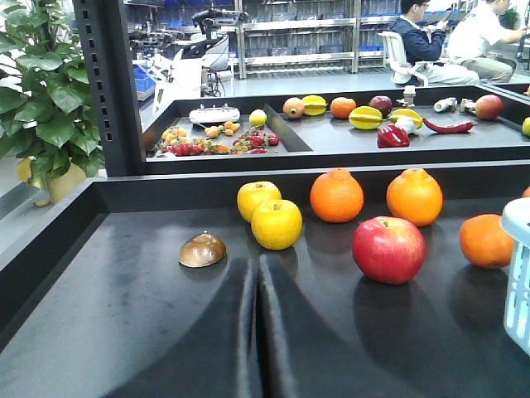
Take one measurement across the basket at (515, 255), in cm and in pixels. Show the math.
Real size ≈ 15.2 cm
Edges: (515, 200), (515, 342)
Size in pixels = 342 − 200 = 142 px
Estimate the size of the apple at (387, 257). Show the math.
Real size ≈ 9.0 cm
Edges: (383, 282), (394, 217)
Size in pixels = √((394 − 383)² + (282 − 217)²) = 66 px
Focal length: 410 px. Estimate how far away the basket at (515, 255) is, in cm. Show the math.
Distance = focal length × real size ÷ size in pixels = 410 × 15.2 ÷ 142 = 43.9 cm
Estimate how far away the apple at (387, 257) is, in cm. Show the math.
Distance = focal length × real size ÷ size in pixels = 410 × 9.0 ÷ 66 = 55.9 cm
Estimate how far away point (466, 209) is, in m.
0.789
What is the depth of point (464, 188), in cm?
82.1
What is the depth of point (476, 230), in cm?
58.6
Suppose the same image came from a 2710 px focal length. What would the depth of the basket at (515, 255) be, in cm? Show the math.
Distance = focal length × real size ÷ size in pixels = 2710 × 15.2 ÷ 142 = 290.1 cm
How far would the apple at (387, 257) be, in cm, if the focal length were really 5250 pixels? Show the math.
Distance = focal length × real size ÷ size in pixels = 5250 × 9.0 ÷ 66 = 715.9 cm
